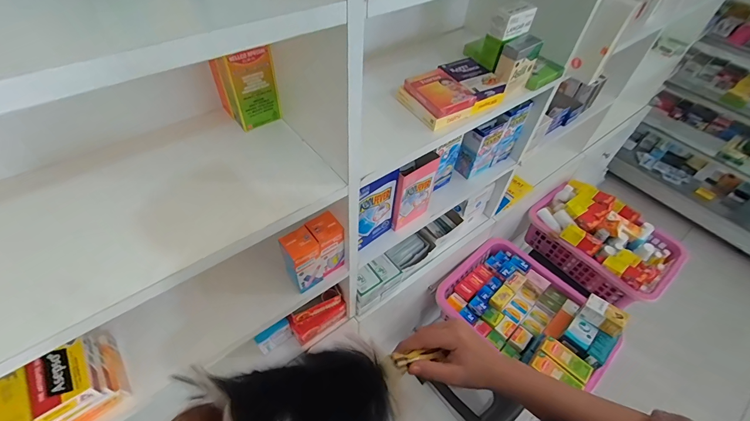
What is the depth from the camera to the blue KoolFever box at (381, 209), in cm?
60.2
